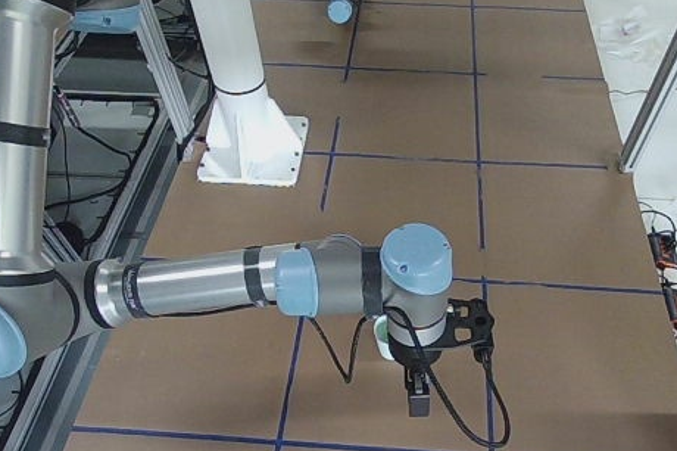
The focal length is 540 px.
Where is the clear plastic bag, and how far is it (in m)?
(629, 37), 1.948 m
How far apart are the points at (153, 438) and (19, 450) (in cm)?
108.4
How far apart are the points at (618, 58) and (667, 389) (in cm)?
134.8
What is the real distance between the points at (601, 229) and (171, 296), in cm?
103.1
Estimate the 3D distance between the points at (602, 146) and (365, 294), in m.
1.18
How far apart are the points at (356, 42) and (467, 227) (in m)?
0.85
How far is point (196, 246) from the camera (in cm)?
129.5
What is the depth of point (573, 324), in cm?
117.2
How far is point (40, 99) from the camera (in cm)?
57.3
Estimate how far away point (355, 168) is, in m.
1.45
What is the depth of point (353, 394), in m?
1.08
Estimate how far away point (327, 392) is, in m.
1.08
